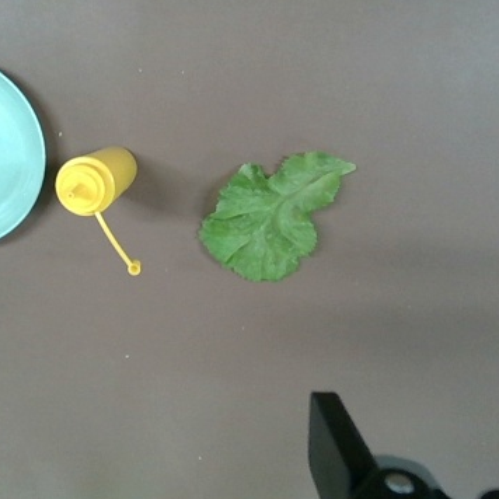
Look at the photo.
Operator: Of the yellow squeeze bottle @ [96, 181] and the green lettuce leaf @ [274, 216], how many sit further right in the photo than the green lettuce leaf @ [274, 216]: one or none?
Robot: none
Operator: Splitting the image with a vertical line between the yellow squeeze bottle @ [96, 181] and the green lettuce leaf @ [274, 216], is the green lettuce leaf @ [274, 216] in the left or right part?
Robot: right
